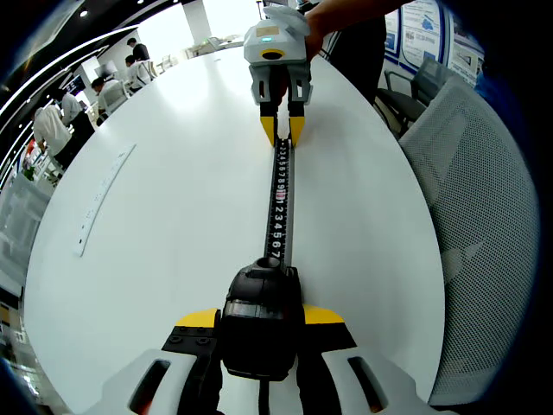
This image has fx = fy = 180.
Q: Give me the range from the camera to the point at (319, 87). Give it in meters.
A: About 0.368 m from the camera.
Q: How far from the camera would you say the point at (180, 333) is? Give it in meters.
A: About 0.070 m.
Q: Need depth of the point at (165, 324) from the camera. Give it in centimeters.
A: Depth: 15.6 cm.
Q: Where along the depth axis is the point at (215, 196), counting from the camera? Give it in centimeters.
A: Maybe 22.9 cm.
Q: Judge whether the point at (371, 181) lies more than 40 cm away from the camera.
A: nope
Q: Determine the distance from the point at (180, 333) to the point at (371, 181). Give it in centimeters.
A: roughly 25.1 cm
